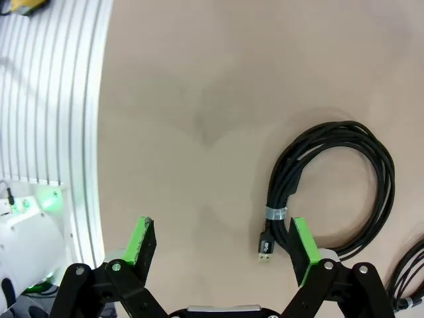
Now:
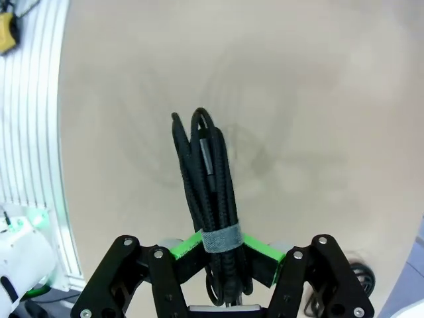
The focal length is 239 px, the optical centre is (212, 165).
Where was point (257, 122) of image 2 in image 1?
[348, 57]
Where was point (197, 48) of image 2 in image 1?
out of view
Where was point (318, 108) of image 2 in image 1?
[399, 54]
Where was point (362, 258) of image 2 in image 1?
out of view
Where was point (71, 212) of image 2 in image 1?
[101, 168]
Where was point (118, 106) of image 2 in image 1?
[187, 25]
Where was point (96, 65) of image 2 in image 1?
out of view
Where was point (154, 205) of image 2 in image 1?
[225, 153]
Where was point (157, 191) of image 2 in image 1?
[232, 133]
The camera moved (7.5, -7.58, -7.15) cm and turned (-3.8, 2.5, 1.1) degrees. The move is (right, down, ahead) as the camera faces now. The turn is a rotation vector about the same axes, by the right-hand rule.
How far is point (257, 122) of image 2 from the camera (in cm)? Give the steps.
In image 1: (348, 57)
Lens distortion: too large to triangulate
Estimated depth ≈ 26.8 cm
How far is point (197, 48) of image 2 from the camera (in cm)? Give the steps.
In image 1: out of view, so can't triangulate
Estimated depth ≈ 24.6 cm
